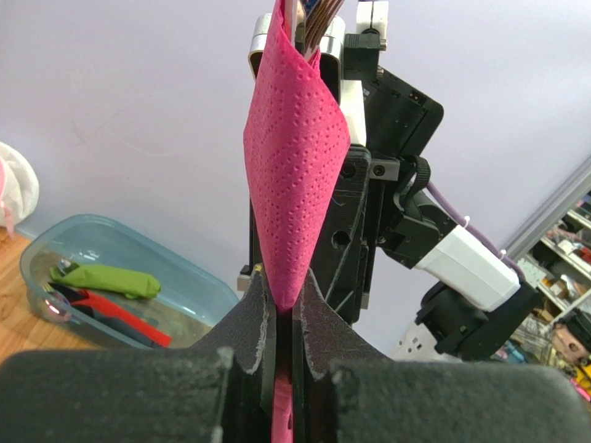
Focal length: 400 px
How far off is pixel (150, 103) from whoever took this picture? Looks like 691 millimeters.
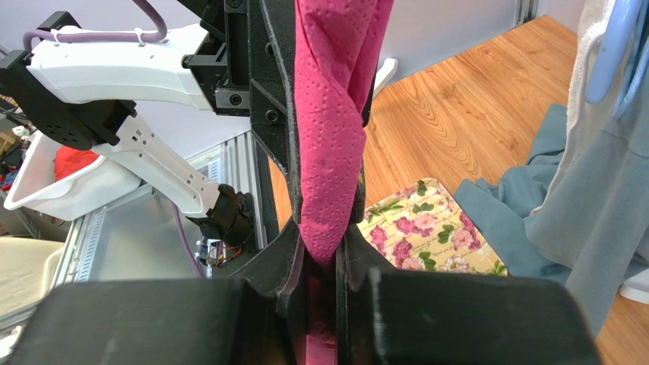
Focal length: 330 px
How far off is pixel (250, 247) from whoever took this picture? Looks like 660 millimeters.
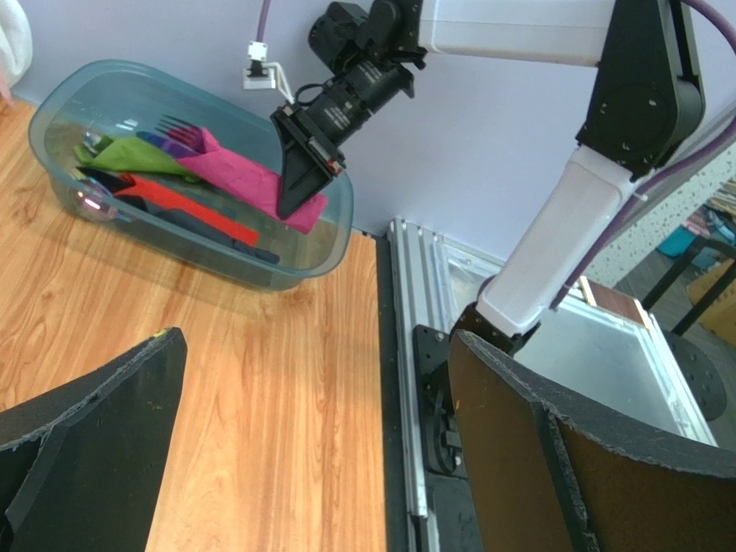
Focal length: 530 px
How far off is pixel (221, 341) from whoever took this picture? Looks like 552 millimeters.
